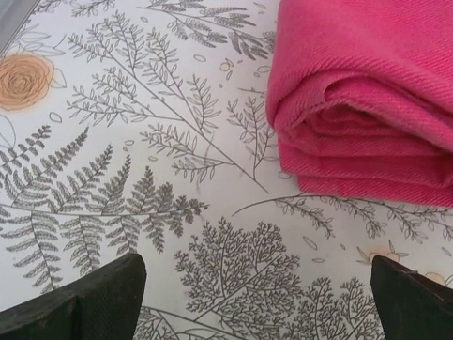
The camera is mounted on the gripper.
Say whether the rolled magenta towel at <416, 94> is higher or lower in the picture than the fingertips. In the picture, the rolled magenta towel at <416, 94> appears higher than the fingertips.
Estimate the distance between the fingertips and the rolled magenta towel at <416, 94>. It's 8.6 cm.
